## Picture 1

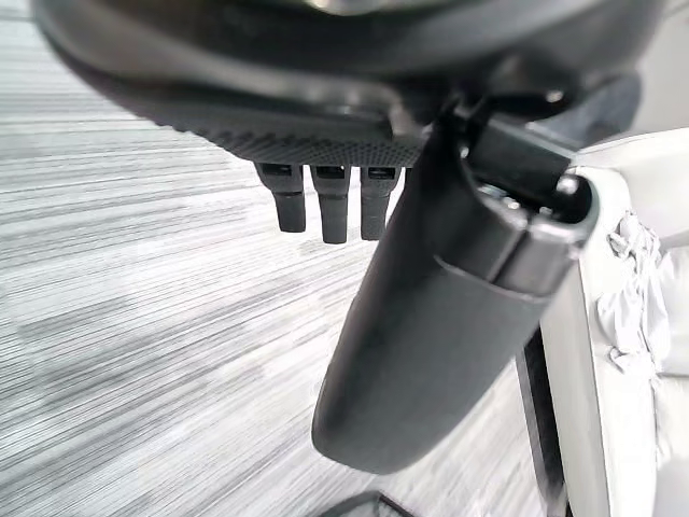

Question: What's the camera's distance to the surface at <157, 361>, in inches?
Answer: 23.1 inches

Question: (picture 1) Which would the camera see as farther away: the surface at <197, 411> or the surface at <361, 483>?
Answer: the surface at <361, 483>

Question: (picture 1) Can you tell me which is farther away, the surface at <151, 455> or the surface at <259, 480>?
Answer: the surface at <259, 480>

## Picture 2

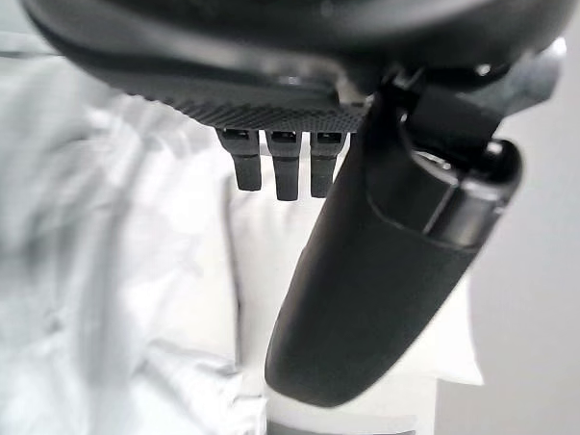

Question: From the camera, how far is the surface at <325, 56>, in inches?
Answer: 1.9 inches

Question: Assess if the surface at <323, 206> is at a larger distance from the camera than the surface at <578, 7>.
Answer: no

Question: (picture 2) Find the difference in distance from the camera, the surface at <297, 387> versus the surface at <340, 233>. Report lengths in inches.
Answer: 0.9 inches

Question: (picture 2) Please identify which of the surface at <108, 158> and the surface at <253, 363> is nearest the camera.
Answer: the surface at <108, 158>

